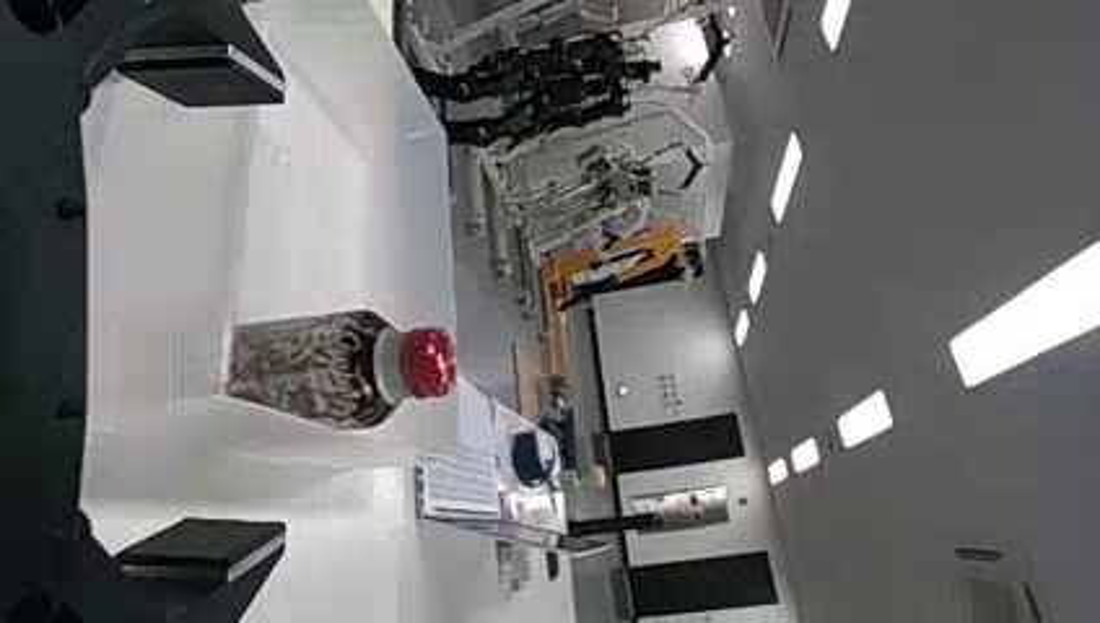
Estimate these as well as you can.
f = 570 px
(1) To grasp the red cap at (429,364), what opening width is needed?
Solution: 2.9 centimetres
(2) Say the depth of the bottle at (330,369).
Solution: 28.3 centimetres
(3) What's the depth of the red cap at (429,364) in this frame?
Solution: 29.3 centimetres
